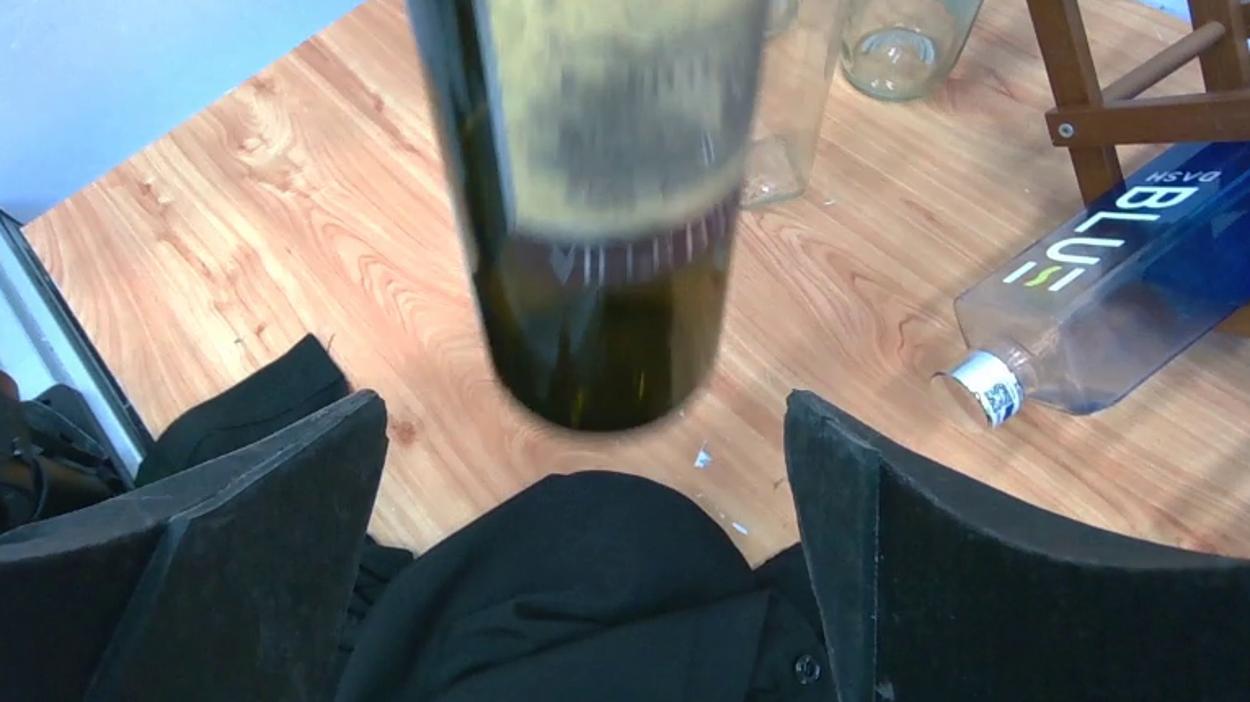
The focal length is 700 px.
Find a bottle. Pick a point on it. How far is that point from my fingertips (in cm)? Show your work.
Where the fingertips would meet: pixel (584, 410), depth ≈ 14.9 cm
Bottle: pixel (1125, 284), depth ≈ 29.9 cm
Forward = object depth - fingertip depth = 29.9 - 14.9 = 15.0 cm
Right of the fingertips ≈ 22.7 cm
Down from the fingertips ≈ -3.4 cm
Straight-line distance = sqrt(forward^2 + right^2 + down^2) = sqrt(15.0^2 + 22.7^2 + (-3.4)^2) = 27.4 cm
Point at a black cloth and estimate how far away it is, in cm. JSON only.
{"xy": [591, 606], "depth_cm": 31.8}
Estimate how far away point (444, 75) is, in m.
0.122
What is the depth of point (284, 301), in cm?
46.5
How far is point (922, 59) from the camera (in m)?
0.467
